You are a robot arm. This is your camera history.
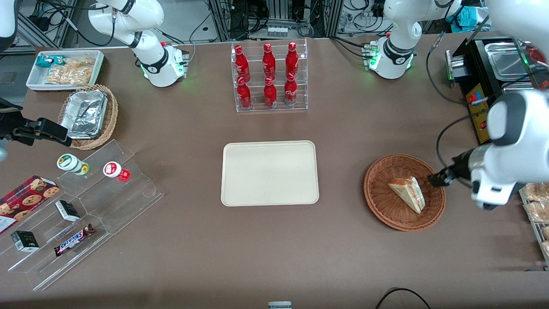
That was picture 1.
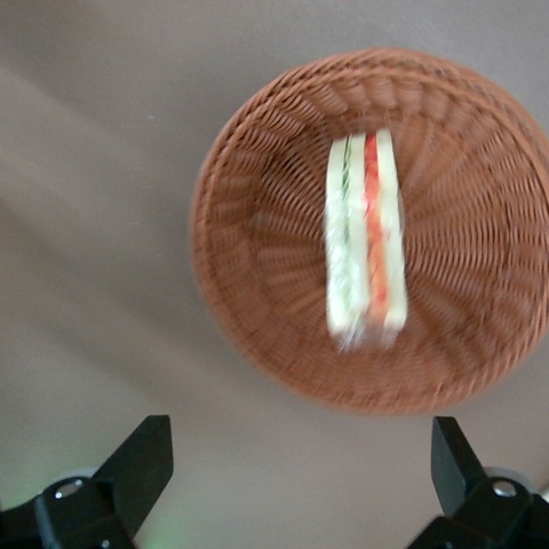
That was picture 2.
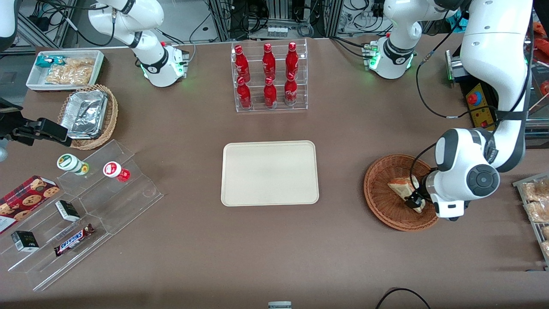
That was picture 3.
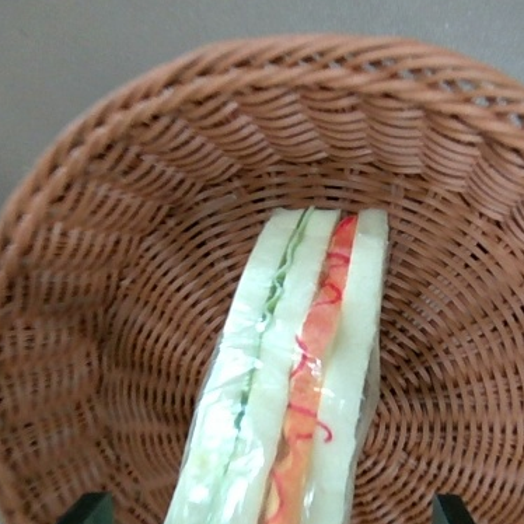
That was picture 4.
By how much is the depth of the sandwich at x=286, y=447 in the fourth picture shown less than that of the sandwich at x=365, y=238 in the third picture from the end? 13.8 centimeters.
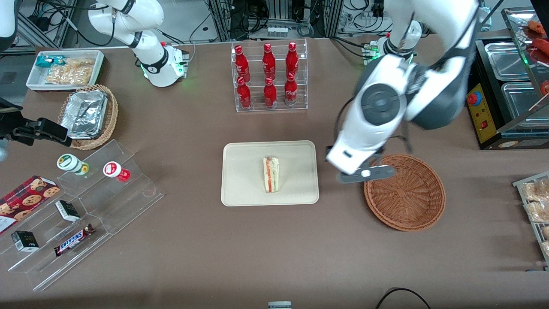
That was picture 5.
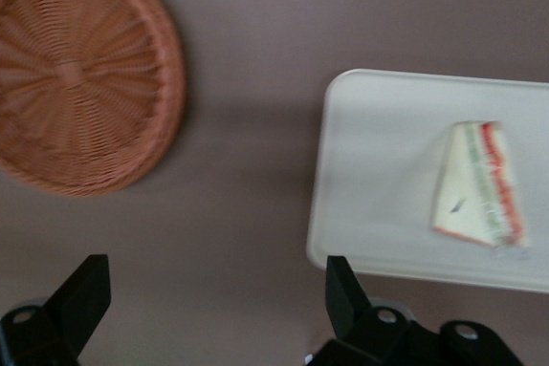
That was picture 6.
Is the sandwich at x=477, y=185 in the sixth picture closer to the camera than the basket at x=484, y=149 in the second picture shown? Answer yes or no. No.
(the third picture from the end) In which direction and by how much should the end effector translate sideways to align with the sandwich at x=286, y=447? 0.3 centimeters to the right.
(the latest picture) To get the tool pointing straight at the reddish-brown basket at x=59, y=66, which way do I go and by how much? 21.8 centimeters to the left and 9.5 centimeters up.
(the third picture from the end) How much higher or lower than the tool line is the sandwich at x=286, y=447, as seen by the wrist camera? 2.1 centimeters up.
